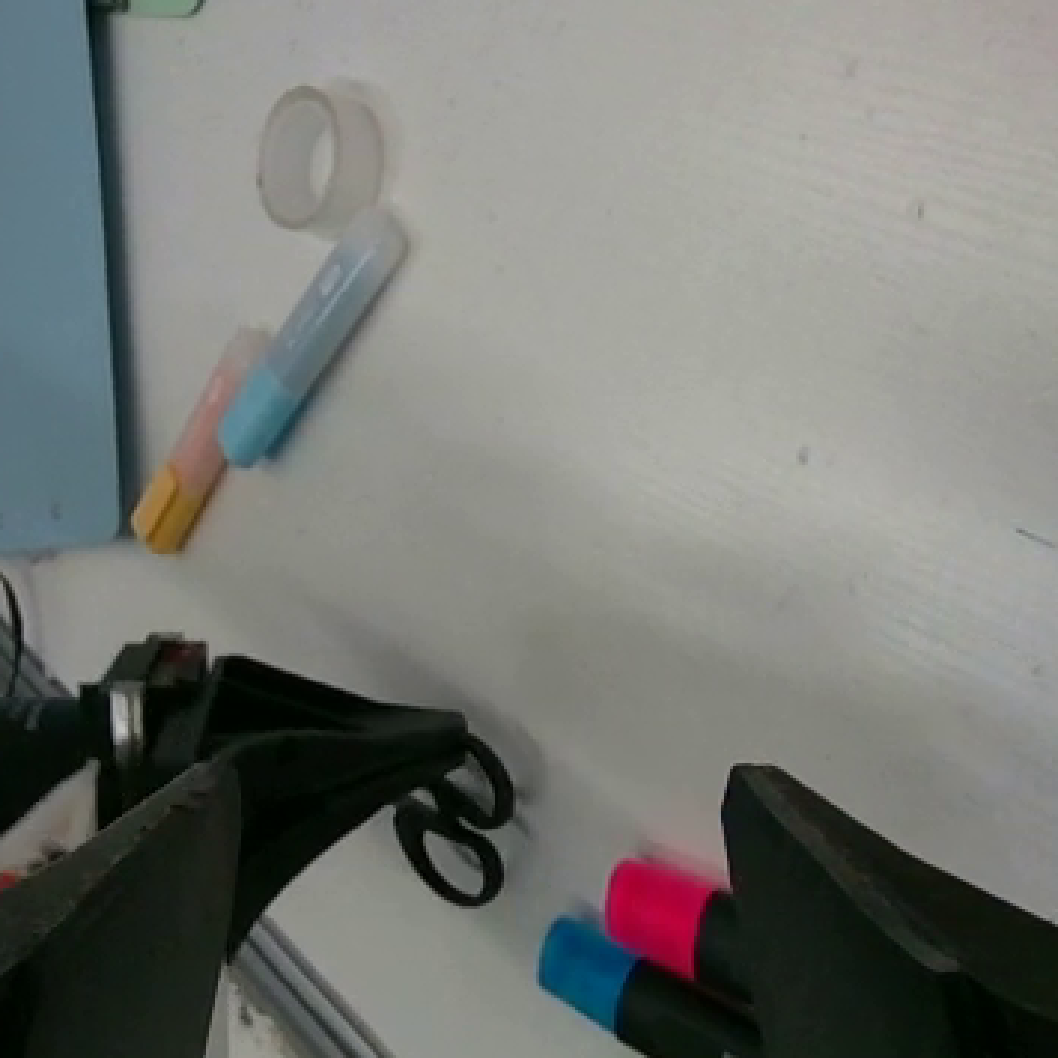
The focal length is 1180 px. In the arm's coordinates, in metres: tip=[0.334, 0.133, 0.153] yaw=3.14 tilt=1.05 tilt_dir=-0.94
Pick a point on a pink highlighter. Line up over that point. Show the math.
Pink highlighter: pixel (669, 913)
Where the gripper would land: (1011, 674)
Error right in the image ~ -0.087 m
Error up in the image ~ -0.072 m
Image right, in the arm's axes = (cos(yaw), sin(yaw)) = (cos(3.14), sin(3.14)) = (-1.000, 0.002)
Image up, in the arm's axes = (-sin(yaw), cos(yaw)) = (-0.002, -1.000)
Move = error right * image right + error up * image up = -0.087 * (-1.000, 0.002) + (-0.072) * (-0.002, -1.000) = (0.087, 0.072) m
New position = tip + move = (0.334, 0.133) + (0.087, 0.072) = (0.421, 0.205) m
Length of the move = sqrt(0.087**2 + 0.072**2) = 0.113 m
Already lined up (within 0.02 m)? 0.113 >= 0.02, so no
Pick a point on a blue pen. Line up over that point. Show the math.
Blue pen: pixel (371, 251)
Where the gripper would land: (1011, 674)
Error right in the image ~ -0.213 m
Error up in the image ~ 0.130 m
Image right, in the arm's axes = (cos(yaw), sin(yaw)) = (cos(3.14), sin(3.14)) = (-1.000, 0.002)
Image up, in the arm's axes = (-sin(yaw), cos(yaw)) = (-0.002, -1.000)
Move = error right * image right + error up * image up = -0.213 * (-1.000, 0.002) + 0.130 * (-0.002, -1.000) = (0.213, -0.130) m
New position = tip + move = (0.334, 0.133) + (0.213, -0.130) = (0.547, 0.003) m
Length of the move = sqrt(0.213**2 + (-0.130)**2) = 0.250 m
Already lined up (within 0.02 m)? 0.250 >= 0.02, so no
